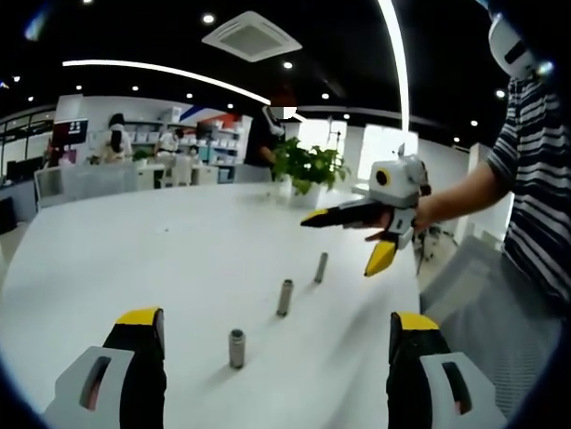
- What depth would a depth sensor at the camera report for the spot at pixel 306,298?
- 11.7 inches.
- quick check: the spot at pixel 390,218 or the spot at pixel 344,63 closer to cam?
- The spot at pixel 390,218.
- Along the viewing direction, how far away is the spot at pixel 350,144?
- 191.3 inches.
- Pick the farther one: the spot at pixel 241,386 or the spot at pixel 185,323.
- The spot at pixel 185,323.
- how about the spot at pixel 188,175, is it farther than 200 inches from the camera
- No.
- Give me the direct distance from the spot at pixel 188,175 to the spot at pixel 241,386.
- 110.4 inches.
